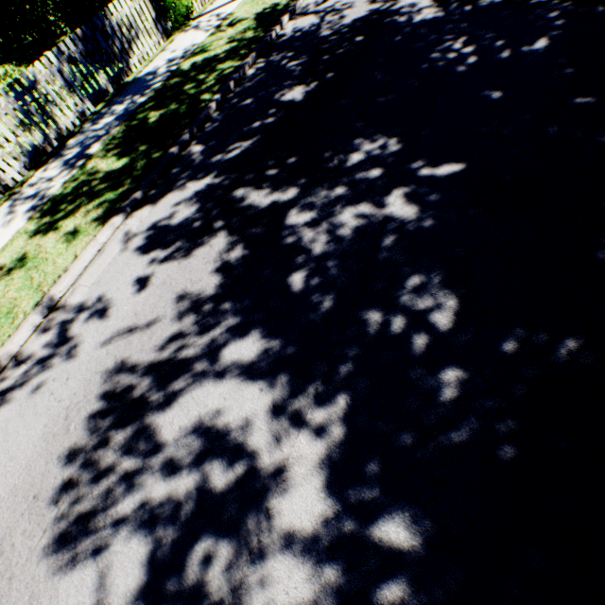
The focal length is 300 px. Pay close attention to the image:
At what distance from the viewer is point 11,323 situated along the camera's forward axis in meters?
4.61

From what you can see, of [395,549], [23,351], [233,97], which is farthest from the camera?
[233,97]

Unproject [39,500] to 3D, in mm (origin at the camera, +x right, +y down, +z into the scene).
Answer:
(-2929, 2203, 3365)

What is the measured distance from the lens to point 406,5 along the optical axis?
700 centimetres

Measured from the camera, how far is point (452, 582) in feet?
7.82

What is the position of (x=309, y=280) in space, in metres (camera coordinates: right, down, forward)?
(0.09, -0.29, 3.99)

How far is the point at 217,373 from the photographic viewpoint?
3631 millimetres

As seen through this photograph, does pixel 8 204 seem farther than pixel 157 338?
Yes

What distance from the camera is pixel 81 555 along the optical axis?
301 centimetres

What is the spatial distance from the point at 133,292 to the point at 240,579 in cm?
377

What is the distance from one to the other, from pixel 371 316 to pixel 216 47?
8501 mm

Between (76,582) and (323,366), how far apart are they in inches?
125

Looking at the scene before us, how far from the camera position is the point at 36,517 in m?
3.28

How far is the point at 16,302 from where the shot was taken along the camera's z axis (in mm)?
4805

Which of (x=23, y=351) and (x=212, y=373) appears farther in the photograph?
(x=23, y=351)

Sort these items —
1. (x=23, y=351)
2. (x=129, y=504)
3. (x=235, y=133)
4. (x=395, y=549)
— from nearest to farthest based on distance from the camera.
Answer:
1. (x=395, y=549)
2. (x=129, y=504)
3. (x=23, y=351)
4. (x=235, y=133)

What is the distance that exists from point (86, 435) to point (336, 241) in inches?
155

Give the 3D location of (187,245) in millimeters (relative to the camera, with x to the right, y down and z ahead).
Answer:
(-1814, -903, 4777)

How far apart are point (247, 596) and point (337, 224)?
4158mm

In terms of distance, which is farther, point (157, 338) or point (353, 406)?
point (157, 338)

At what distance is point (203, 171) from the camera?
221 inches

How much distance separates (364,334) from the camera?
137 inches

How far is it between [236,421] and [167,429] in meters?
0.83
